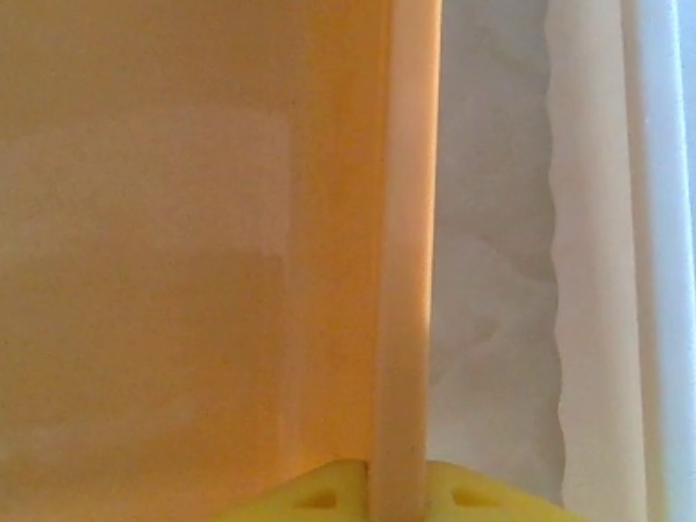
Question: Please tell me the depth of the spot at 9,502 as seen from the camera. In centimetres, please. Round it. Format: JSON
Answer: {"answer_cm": 13}

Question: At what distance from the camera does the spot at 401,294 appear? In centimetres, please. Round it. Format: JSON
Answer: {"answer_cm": 7}

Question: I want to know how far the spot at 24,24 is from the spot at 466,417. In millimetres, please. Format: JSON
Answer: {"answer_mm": 114}

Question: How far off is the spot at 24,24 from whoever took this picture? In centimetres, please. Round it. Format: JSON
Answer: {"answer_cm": 14}

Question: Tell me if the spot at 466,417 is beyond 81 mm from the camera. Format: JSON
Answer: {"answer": true}

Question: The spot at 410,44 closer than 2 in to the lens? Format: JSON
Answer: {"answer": false}

